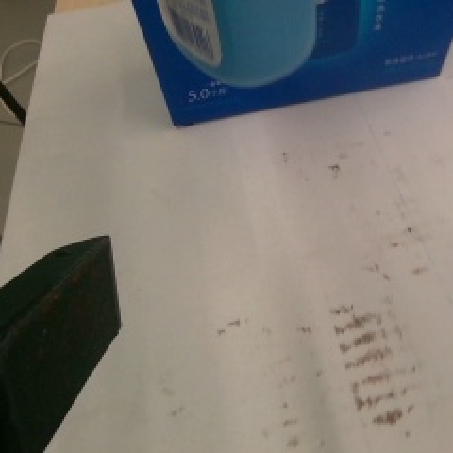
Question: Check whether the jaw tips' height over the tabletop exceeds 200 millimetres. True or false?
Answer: false

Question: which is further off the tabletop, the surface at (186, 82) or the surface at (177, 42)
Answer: the surface at (177, 42)

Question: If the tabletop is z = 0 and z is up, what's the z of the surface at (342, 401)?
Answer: 0 millimetres

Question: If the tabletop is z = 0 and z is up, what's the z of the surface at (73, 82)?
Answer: 0 millimetres

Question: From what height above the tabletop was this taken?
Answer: 251 millimetres

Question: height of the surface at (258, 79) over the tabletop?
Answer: 35 millimetres

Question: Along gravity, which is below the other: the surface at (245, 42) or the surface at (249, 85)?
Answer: the surface at (249, 85)

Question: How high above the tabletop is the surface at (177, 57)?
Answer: 68 millimetres

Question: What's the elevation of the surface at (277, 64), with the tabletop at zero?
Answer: 46 millimetres

